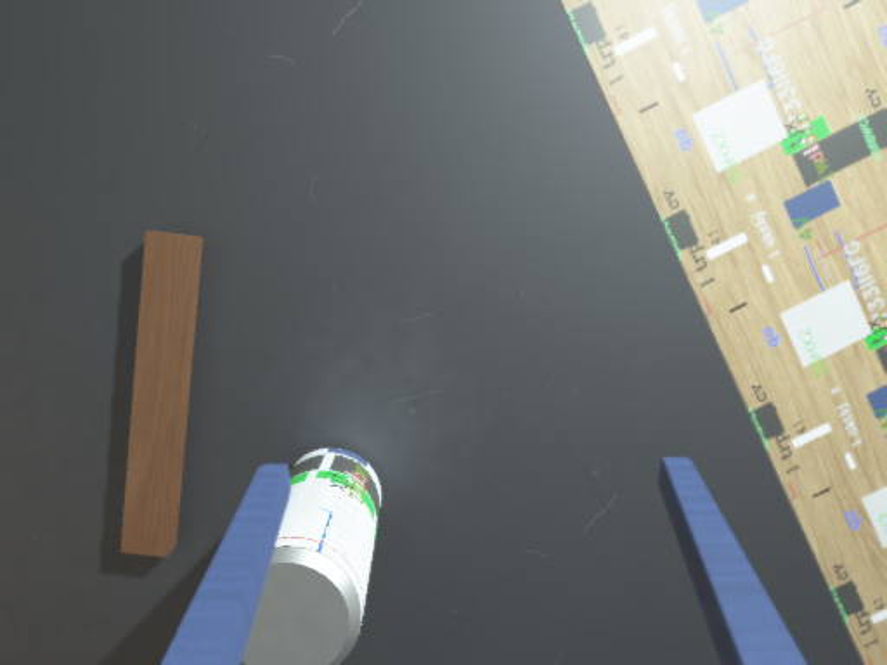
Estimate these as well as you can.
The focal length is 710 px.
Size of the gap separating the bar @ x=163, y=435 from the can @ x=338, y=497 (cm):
5.5
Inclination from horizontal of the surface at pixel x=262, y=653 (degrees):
0
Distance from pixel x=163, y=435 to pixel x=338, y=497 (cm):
11.3
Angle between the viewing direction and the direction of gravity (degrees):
7
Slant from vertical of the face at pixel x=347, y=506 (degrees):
0
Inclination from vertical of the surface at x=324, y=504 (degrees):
0
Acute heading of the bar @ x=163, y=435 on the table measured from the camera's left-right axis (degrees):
83
